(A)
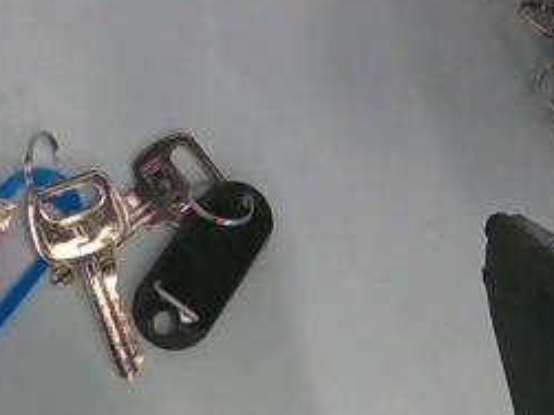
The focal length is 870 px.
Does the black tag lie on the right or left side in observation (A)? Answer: Left
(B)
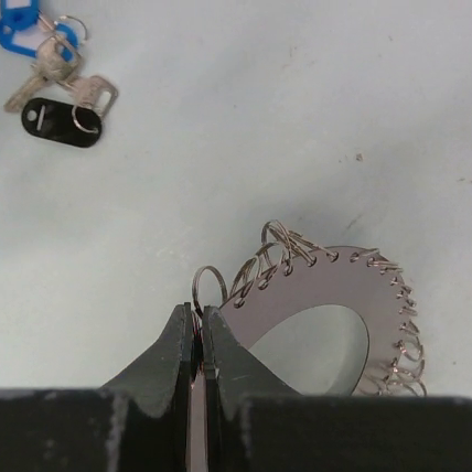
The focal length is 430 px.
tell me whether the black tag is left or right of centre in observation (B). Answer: Left
